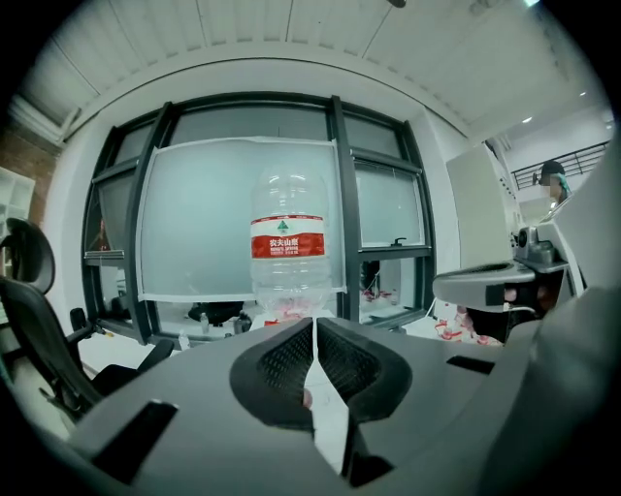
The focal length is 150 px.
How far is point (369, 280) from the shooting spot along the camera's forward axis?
4.327ft

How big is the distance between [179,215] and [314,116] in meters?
1.41

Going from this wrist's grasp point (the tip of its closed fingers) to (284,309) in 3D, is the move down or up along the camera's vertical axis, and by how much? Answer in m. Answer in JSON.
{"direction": "down", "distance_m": 0.100}

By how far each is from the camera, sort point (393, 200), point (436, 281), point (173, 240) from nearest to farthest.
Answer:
point (436, 281) → point (173, 240) → point (393, 200)

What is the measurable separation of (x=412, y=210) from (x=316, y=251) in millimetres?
1333

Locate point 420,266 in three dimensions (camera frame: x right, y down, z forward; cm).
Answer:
(109.3, 20.0, 126.4)

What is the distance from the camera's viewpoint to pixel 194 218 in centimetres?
83.6

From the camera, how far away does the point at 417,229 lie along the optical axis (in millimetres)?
1214

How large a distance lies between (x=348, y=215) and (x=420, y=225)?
82.4 centimetres

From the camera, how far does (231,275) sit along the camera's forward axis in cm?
88.5

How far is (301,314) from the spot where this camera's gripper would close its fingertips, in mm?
267

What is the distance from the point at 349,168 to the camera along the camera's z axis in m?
1.01

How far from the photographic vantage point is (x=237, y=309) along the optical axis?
1364mm

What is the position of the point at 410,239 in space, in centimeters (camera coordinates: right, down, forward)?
(90.4, -6.5, 118.3)

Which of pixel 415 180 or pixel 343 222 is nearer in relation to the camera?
pixel 343 222

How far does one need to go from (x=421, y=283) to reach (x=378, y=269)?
480 millimetres

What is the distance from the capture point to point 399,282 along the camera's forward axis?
138.7 centimetres

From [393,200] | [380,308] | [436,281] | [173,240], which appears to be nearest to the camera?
[436,281]

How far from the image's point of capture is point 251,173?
0.92 meters

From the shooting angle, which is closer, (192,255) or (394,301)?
(192,255)

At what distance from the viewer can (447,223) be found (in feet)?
3.29

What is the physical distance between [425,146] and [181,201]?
2.19m

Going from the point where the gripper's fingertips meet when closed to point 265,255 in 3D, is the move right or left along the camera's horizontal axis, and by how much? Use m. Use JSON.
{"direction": "left", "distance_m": 0.116}

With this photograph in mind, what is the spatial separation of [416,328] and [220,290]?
1.54 metres

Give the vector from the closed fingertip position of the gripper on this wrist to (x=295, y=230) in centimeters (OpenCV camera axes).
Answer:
(-4.3, -9.2, 22.4)

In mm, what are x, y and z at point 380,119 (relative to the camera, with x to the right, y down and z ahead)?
(767, -1403, 1224)

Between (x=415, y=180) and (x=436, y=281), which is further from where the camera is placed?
(x=415, y=180)
